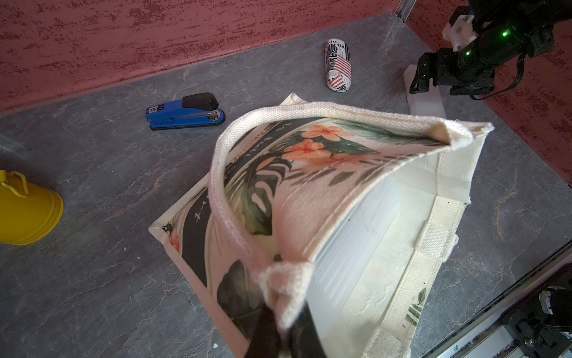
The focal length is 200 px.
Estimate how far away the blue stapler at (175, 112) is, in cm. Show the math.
True size ≈ 14.6 cm
Edges: (145, 116), (217, 108)
Size in the image = √((217 − 145)² + (116 − 108)²) = 72 px
Depth = focal length × true size / size in the image = 200 × 14.6 / 72 = 40.6 cm
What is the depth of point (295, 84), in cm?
51.1
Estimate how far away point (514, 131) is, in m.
0.507
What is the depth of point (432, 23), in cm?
63.9
